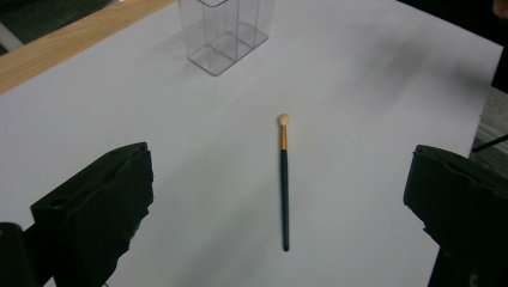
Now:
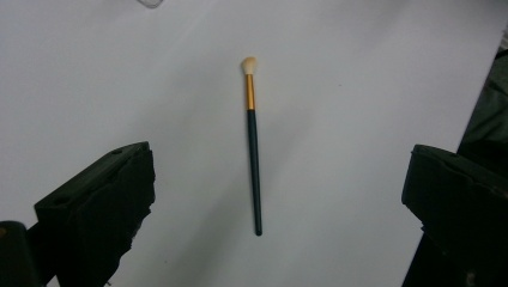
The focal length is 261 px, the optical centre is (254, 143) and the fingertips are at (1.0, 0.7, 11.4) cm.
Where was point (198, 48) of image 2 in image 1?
[245, 105]
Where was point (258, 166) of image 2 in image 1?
[288, 193]
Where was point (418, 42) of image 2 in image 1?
[417, 112]
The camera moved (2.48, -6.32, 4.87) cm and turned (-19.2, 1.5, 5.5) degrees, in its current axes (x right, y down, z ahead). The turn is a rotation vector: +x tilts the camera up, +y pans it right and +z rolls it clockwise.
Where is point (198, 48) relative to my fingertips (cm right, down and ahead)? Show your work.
Match in image 1: (245, 105)
Lens distortion: small
Corrected for the turn = (245, 105) rotated by (19.2, -1.5, -5.5) degrees = (228, 9)
Disparity in y = 9 − 48 = -39 px
Pixels from centre = 9 − 143 = -134 px
Depth = (focal length × move down − pixels from centre × move ahead) ÷ disparity = (261 × (-6.32) − (-134) × 4.87) ÷ (-39) = (-1649.52 − (-652.58)) ÷ (-39) = -996.94 ÷ (-39) = 25.6 cm
Right of the camera = (x − centre x) × depth ÷ focal length = (198 − 254) × 25.6 ÷ 261 = -5.5 cm
Down from the camera = (y − centre y) × depth ÷ focal length = (48 − 143) × 25.6 ÷ 261 = -9.3 cm
Offset = (right, down, depth) − fingertips = (-5.5, -9.3, 25.6) − (1.0, 0.7, 11.4) = (-6.5, -10.0, 14.2) cm
If I closed now, would that point be between the fingertips? no
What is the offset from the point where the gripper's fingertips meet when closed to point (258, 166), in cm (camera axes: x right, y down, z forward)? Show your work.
Match in image 1: (288, 193)
Lens distortion: small
Corrected for the turn = (288, 193) rotated by (19.2, -1.5, -5.5) degrees = (281, 102)
Disparity in y = 102 − 166 = -64 px
Pixels from centre = 102 − 143 = -41 px
Depth = (focal length × move down − pixels from centre × move ahead) ÷ disparity = (261 × (-6.32) − (-41) × 4.87) ÷ (-64) = (-1649.52 − (-199.67)) ÷ (-64) = -1449.85 ÷ (-64) = 22.7 cm
Right of the camera = (x − centre x) × depth ÷ focal length = (258 − 254) × 22.7 ÷ 261 = 0.3 cm
Down from the camera = (y − centre y) × depth ÷ focal length = (166 − 143) × 22.7 ÷ 261 = 2.0 cm
Offset = (right, down, depth) − fingertips = (0.3, 2.0, 22.7) − (1.0, 0.7, 11.4) = (-0.7, 1.3, 11.3) cm
If I closed now, would that point be between the fingertips? no
